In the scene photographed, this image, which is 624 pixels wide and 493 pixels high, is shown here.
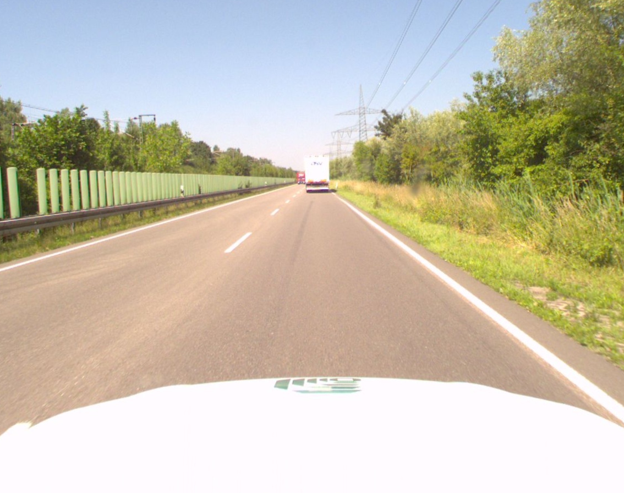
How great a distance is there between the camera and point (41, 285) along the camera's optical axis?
8232 mm

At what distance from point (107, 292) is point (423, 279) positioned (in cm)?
450

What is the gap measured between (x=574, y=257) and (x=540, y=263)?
63 centimetres

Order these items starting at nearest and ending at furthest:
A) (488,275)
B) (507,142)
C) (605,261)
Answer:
(488,275), (605,261), (507,142)

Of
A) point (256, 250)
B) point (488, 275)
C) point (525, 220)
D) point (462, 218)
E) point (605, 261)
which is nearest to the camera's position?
point (488, 275)

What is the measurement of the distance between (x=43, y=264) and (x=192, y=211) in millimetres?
17347

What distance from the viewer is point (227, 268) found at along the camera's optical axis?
30.4 feet

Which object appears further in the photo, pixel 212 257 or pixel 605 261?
pixel 212 257

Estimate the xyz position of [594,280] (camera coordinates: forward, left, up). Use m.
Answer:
(7.71, -4.00, -0.45)

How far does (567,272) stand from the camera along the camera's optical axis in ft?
27.6

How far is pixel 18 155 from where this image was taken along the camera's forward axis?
20.8m

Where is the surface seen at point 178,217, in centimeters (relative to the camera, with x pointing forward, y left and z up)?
(2253, 566, 125)

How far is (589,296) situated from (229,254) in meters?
6.72

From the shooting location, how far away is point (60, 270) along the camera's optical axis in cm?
960

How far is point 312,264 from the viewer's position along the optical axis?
9534 mm

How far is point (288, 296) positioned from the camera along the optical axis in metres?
6.99

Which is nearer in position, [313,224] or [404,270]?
[404,270]

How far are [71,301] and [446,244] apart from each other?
23.5 ft

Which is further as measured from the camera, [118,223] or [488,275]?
[118,223]

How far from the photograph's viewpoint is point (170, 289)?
757 centimetres

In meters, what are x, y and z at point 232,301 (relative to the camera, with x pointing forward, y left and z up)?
(6.82, 1.00, -0.66)

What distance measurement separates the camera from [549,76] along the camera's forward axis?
18.3 m

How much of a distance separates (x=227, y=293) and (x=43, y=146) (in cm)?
1539
